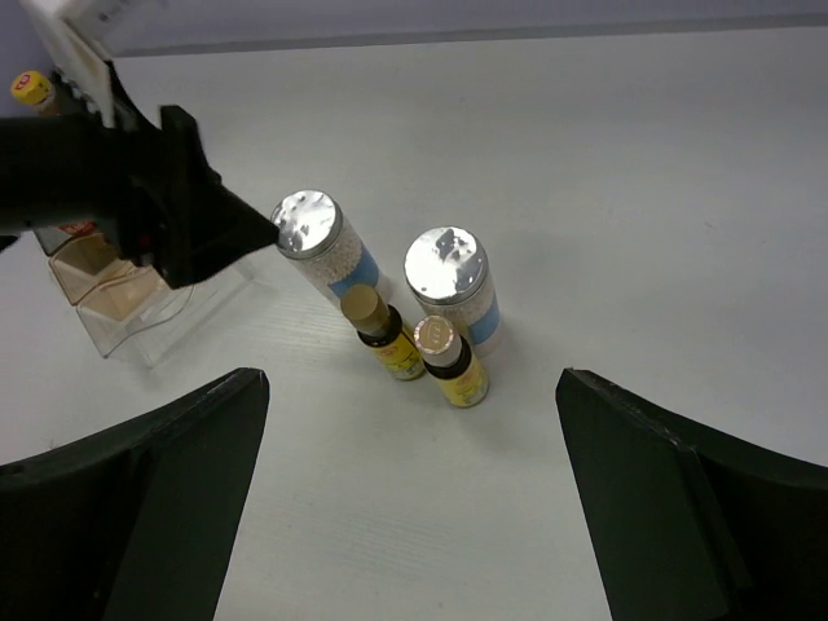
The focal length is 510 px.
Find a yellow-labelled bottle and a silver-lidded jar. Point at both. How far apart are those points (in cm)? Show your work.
Yellow-labelled bottle: at (378, 322), depth ≈ 35.9 cm
Silver-lidded jar: at (446, 261), depth ≈ 34.9 cm
Difference across the image ≈ 6.3 cm
Depth difference = 35.9 − 34.9 = 1.0 cm
Distance = √(difference across the image² + depth difference²) = √(6.3² + 1.0²) = 6.4 cm
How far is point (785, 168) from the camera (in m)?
0.465
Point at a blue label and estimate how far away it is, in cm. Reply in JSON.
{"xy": [366, 272], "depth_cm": 45.4}
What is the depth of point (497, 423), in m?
0.444
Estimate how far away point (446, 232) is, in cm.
35.8
